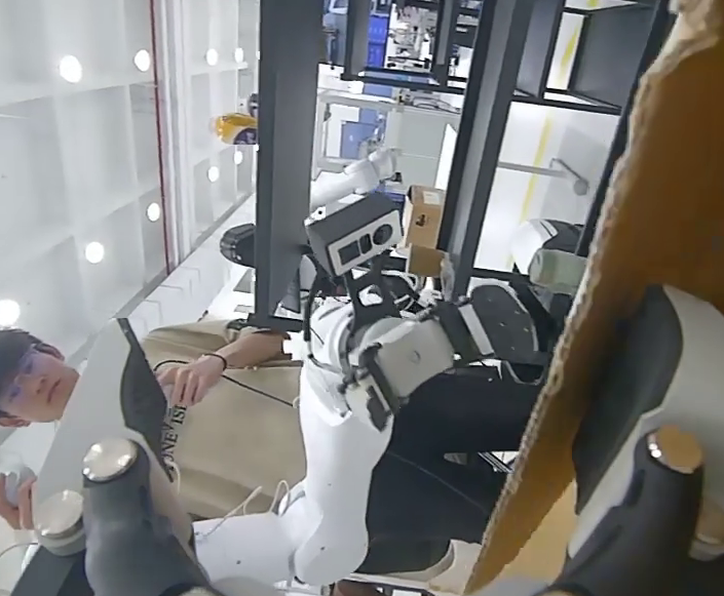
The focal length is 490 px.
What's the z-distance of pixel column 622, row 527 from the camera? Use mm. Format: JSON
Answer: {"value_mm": 67}
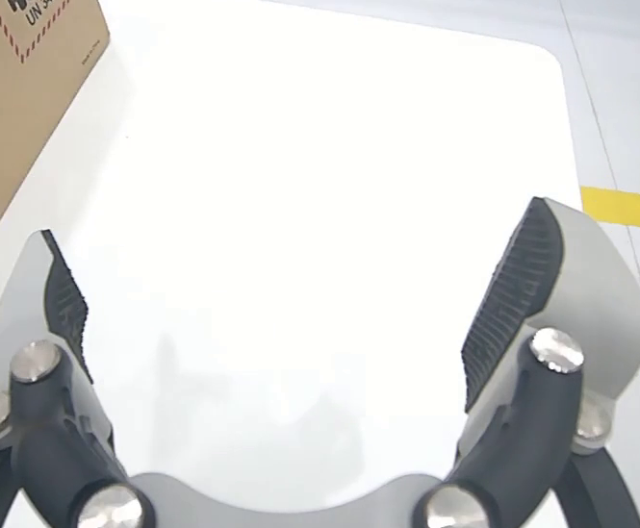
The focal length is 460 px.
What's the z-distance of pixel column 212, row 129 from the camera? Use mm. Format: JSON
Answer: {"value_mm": 374}
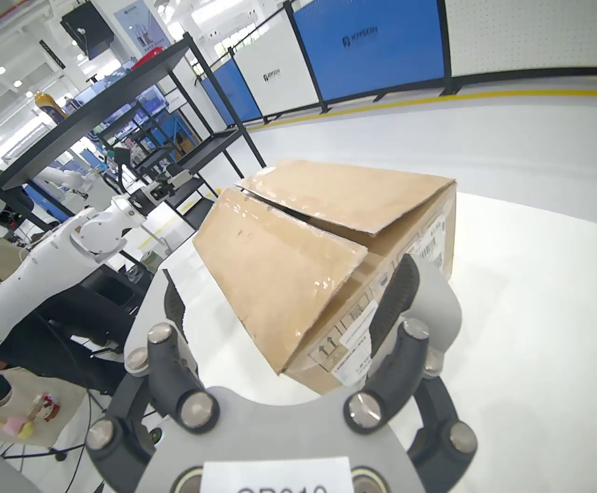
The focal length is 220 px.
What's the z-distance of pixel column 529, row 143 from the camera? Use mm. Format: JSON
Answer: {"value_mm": 1128}
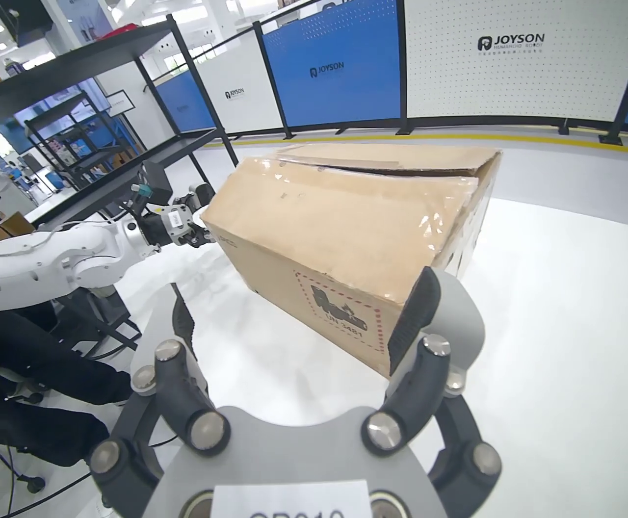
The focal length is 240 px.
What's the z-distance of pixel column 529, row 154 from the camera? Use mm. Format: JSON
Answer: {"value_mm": 1492}
